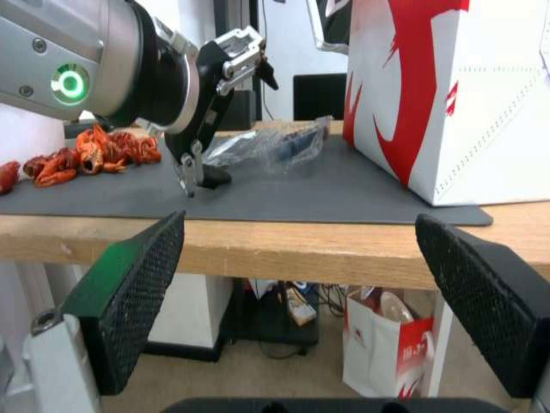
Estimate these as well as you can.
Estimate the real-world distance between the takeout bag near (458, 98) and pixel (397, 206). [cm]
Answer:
9.0
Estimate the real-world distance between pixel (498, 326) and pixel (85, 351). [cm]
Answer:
10.9
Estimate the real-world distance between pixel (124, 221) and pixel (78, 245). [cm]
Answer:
4.2
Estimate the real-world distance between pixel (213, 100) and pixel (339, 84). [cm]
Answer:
279.2
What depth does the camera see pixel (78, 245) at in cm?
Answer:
25.7
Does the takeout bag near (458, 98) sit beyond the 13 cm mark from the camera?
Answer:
yes
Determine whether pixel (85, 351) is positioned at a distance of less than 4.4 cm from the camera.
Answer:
no
